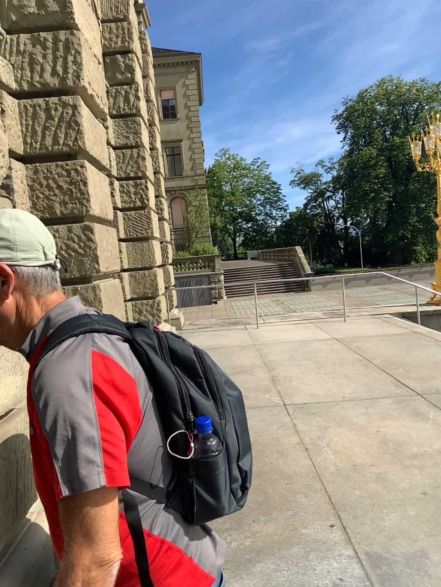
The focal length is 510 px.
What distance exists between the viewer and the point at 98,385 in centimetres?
86

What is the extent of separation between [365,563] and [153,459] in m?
2.08

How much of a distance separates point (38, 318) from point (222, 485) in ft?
1.57

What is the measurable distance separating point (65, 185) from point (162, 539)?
372 centimetres

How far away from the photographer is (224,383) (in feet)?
3.34

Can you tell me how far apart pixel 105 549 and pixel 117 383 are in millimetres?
266

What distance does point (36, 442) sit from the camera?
0.96 m

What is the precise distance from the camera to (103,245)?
4282 mm

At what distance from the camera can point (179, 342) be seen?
0.98 meters

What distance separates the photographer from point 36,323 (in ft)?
3.27

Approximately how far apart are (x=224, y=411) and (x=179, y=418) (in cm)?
9

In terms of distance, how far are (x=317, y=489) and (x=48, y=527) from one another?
8.84 feet

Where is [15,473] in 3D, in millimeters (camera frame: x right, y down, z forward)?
(-848, 744, 2101)

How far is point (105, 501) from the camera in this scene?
839mm

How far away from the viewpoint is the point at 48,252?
97 cm

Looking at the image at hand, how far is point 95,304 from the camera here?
4.19m

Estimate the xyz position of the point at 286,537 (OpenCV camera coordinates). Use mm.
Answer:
(365, 1353, 2818)

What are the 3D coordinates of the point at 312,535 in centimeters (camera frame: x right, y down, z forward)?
(51, 134, 281)
